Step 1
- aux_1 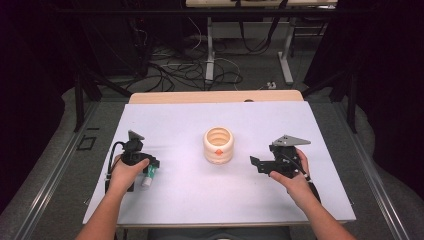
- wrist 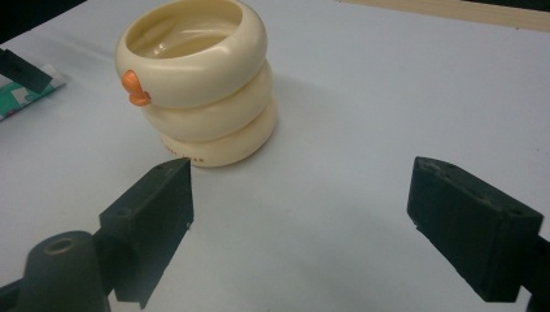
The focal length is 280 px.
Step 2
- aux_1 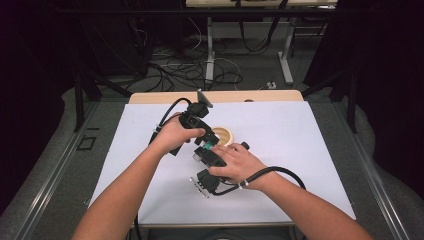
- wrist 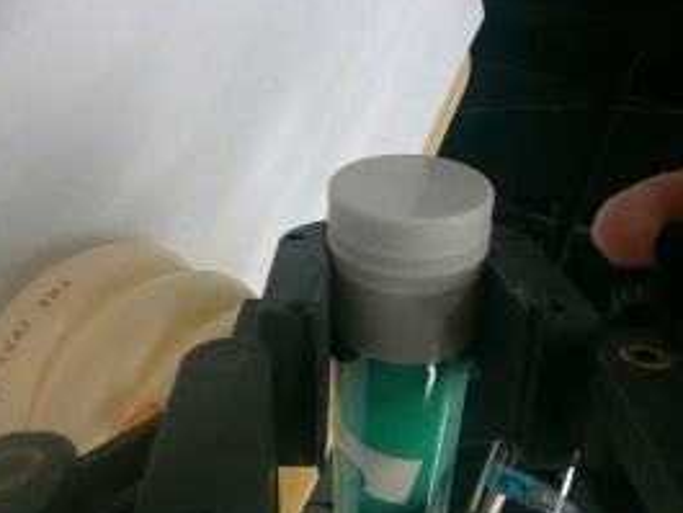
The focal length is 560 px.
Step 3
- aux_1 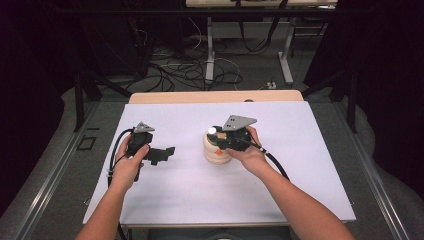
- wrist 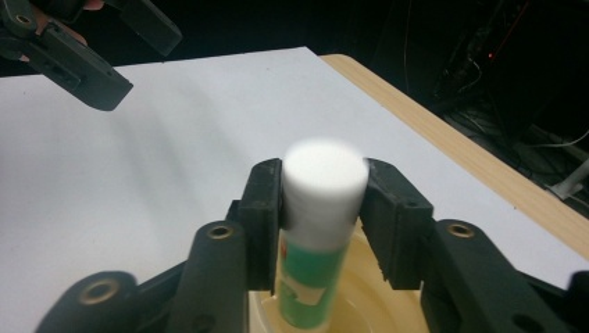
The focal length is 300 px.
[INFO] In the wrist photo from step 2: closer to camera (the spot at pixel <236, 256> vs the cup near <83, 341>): the cup near <83, 341>
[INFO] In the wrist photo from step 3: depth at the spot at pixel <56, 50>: 13.9 centimetres
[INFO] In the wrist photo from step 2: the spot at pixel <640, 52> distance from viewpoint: 121.0 centimetres
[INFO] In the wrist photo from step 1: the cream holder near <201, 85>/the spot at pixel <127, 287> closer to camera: the spot at pixel <127, 287>
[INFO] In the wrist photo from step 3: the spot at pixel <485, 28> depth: 141.1 centimetres
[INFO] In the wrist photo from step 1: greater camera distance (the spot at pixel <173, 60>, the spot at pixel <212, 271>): the spot at pixel <212, 271>
